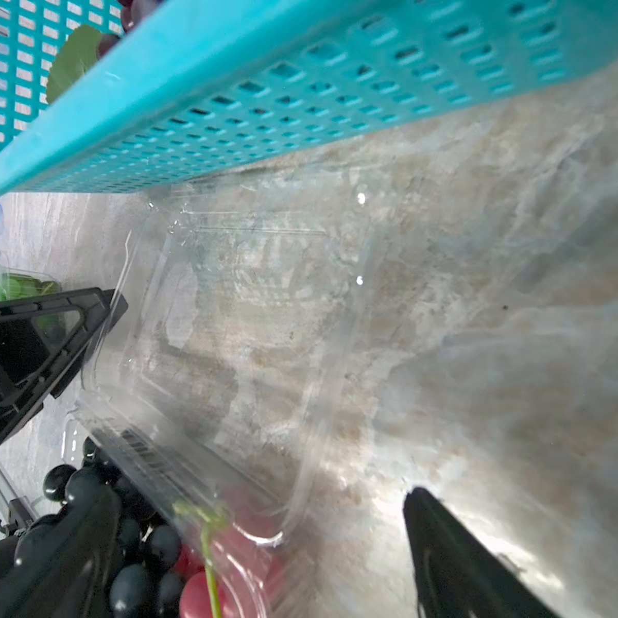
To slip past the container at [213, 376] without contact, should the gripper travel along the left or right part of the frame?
Right.
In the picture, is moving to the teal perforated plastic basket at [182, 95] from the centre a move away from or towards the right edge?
Away from.
